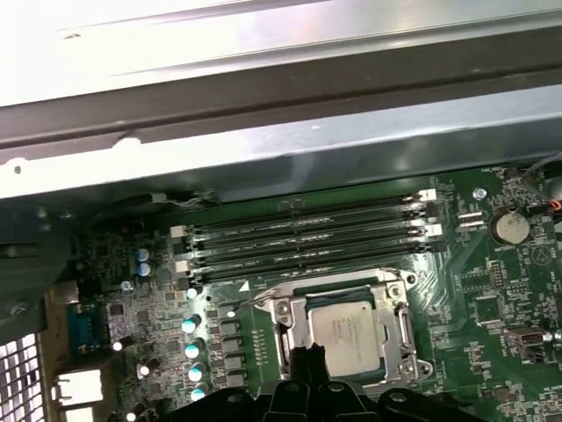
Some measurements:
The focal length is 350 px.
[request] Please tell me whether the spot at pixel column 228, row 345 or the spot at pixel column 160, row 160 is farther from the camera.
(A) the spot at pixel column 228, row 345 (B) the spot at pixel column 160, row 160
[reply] A
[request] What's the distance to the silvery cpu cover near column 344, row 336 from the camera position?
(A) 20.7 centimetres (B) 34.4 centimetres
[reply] A
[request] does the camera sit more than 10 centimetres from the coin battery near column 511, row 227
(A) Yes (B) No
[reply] A
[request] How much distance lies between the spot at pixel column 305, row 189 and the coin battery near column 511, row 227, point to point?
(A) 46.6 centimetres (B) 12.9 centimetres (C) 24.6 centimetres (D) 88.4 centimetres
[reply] B
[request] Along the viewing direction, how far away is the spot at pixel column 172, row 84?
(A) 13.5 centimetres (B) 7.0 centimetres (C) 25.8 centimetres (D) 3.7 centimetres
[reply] B
